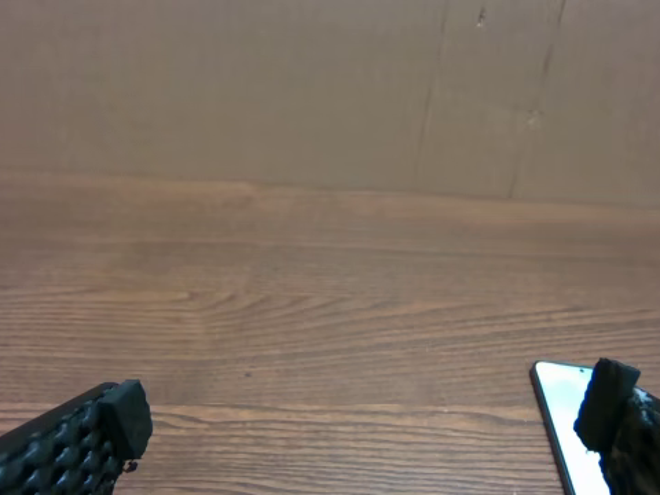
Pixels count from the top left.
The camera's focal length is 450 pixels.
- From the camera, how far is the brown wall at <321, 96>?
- about 57.1 centimeters
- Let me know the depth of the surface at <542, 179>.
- about 63.2 centimeters
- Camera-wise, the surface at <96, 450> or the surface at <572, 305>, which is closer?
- the surface at <96, 450>
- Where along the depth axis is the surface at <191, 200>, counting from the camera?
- about 55.8 centimeters
